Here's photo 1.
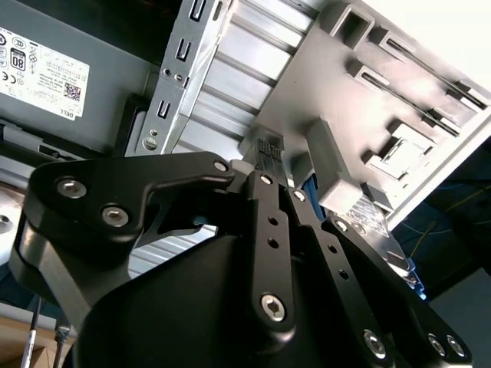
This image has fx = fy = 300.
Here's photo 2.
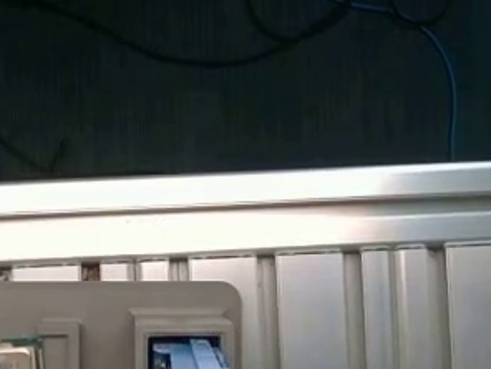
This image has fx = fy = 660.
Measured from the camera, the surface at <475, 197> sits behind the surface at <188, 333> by 6.9 cm.
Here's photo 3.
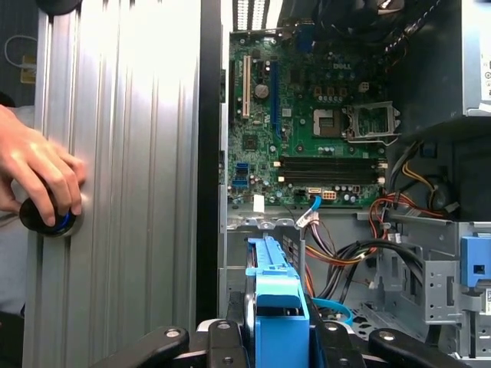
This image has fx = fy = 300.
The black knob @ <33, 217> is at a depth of 38.8 cm.
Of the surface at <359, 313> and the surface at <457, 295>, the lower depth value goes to the surface at <457, 295>.
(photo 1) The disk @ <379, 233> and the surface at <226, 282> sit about 29.1 cm from each other.
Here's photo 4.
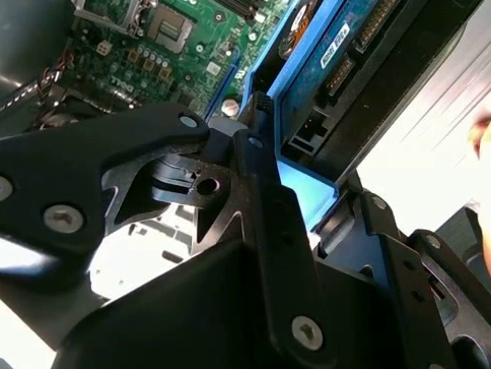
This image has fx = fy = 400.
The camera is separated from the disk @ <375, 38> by 11.4 cm.
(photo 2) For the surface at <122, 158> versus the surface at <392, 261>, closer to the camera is the surface at <392, 261>.
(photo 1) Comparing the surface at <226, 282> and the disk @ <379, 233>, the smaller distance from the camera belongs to the surface at <226, 282>.
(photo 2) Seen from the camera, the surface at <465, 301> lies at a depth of 31.3 cm.
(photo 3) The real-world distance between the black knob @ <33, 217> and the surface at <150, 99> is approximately 22.3 cm.
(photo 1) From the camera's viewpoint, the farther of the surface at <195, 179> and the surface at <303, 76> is the surface at <303, 76>.
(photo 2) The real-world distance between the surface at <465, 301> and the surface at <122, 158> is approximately 87.0 cm.
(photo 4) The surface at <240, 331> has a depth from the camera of 6.8 cm.
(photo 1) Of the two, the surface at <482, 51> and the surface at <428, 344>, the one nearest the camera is the surface at <428, 344>.
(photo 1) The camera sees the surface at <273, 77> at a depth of 33.9 cm.
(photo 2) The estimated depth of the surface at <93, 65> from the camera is 112.8 cm.
